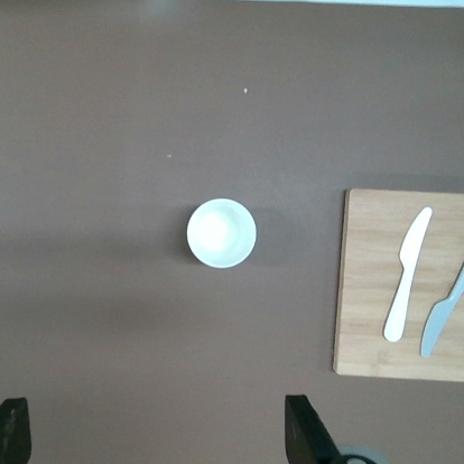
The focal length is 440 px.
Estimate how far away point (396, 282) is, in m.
0.543
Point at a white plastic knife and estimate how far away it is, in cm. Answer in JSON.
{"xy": [410, 249], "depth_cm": 53.8}
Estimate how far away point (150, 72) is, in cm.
55.2
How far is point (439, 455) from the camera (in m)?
0.567
